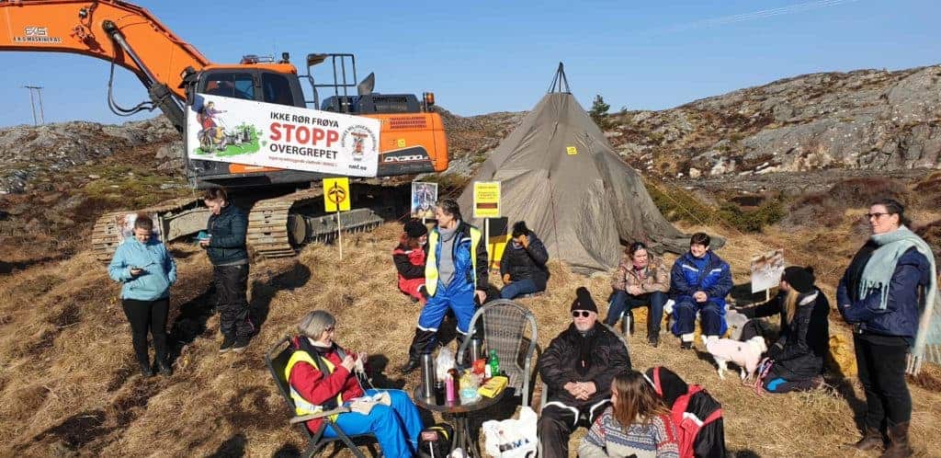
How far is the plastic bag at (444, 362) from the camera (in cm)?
396.5
